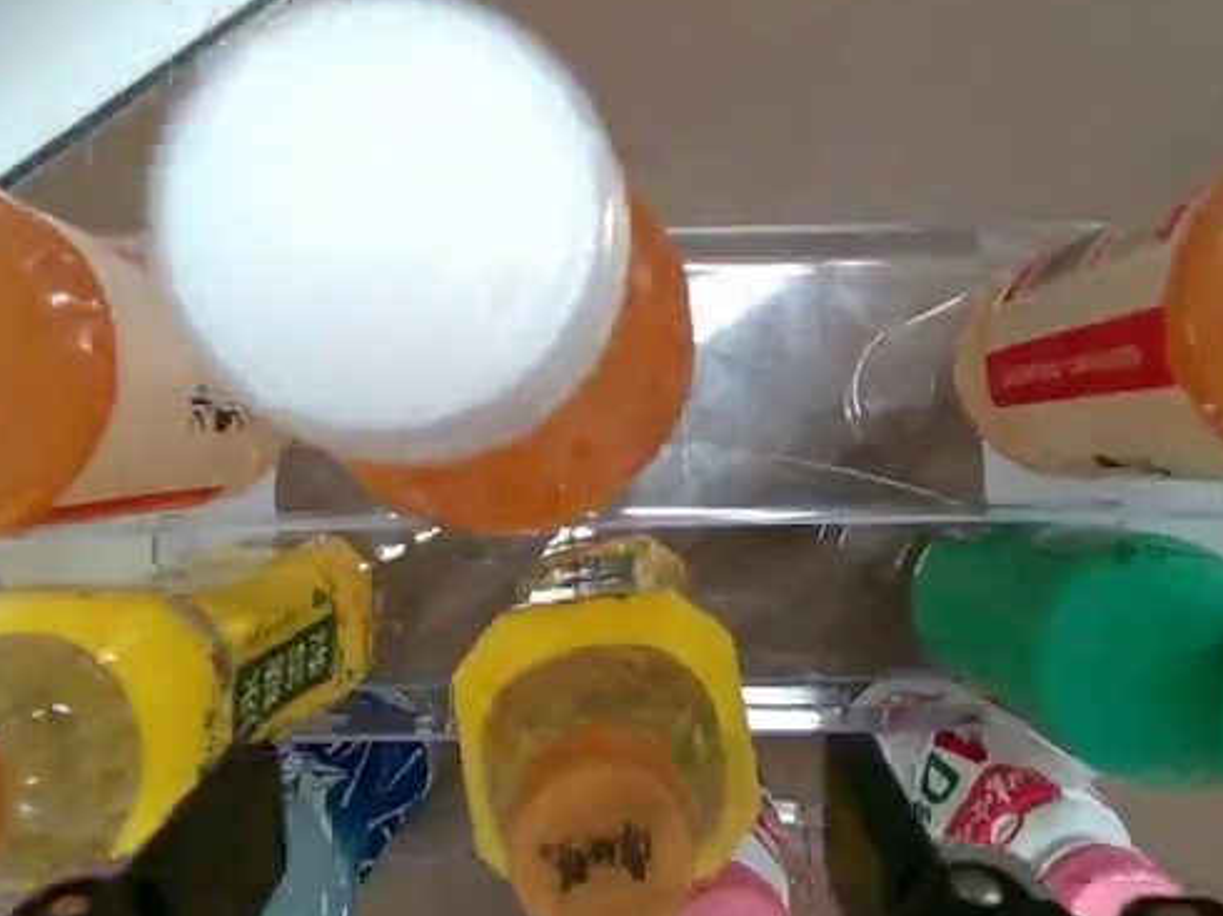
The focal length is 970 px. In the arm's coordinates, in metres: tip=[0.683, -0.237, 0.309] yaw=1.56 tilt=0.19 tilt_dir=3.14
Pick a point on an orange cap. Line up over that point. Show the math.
Orange cap: at (602, 817)
Going straight down, the gripper lands at: (561, 746)
Offset right in the image: about 0.007 m
Offset up in the image: about -0.003 m
Image right, in the arm's axes = (cos(yaw), sin(yaw)) = (cos(1.56), sin(1.56)) = (0.011, 1.000)
Image up, in the arm's axes = (-sin(yaw), cos(yaw)) = (-1.000, 0.011)
Move = offset right * image right + offset up * image up = 0.007 * (0.011, 1.000) + (-0.003) * (-1.000, 0.011) = (0.003, 0.007) m
Goal = tip + move = (0.683, -0.237) + (0.003, 0.007) = (0.686, -0.230) m
Length of the move = sqrt(0.003^2 + 0.007^2) = 0.008 m
Lined up to begin with (within 0.02 m)? 0.008 < 0.02, so yes
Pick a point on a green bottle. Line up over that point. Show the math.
Green bottle: at (1129, 642)
Going straight down, the gripper lands at: (561, 746)
Offset right in the image: about 0.129 m
Offset up in the image: about 0.003 m
Image right, in the arm's axes = (cos(yaw), sin(yaw)) = (cos(1.56), sin(1.56)) = (0.011, 1.000)
Image up, in the arm's axes = (-sin(yaw), cos(yaw)) = (-1.000, 0.011)
Move = offset right * image right + offset up * image up = 0.129 * (0.011, 1.000) + 0.003 * (-1.000, 0.011) = (-0.002, 0.129) m
Goal = tip + move = (0.683, -0.237) + (-0.002, 0.129) = (0.681, -0.108) m
Length of the move = sqrt((-0.002)^2 + 0.129^2) = 0.129 m
Lined up to begin with (within 0.02 m)? 0.129 >= 0.02, so no
